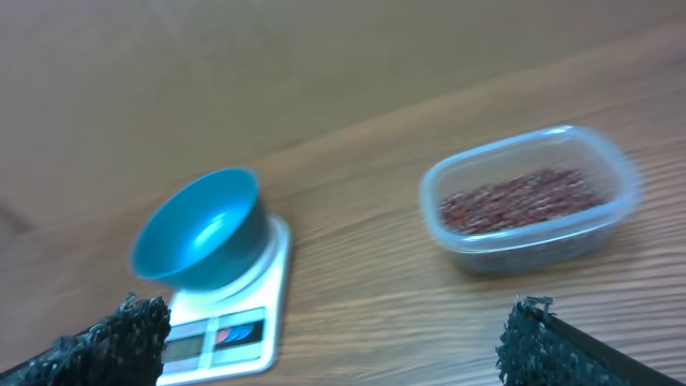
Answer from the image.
Question: Would a person facing the camera need to reach to their right to get the bowl at (x=200, y=242)?
Answer: yes

Question: Would a small pan to the right move the scale at (x=222, y=339) closer to the edge of the picture?
Answer: yes

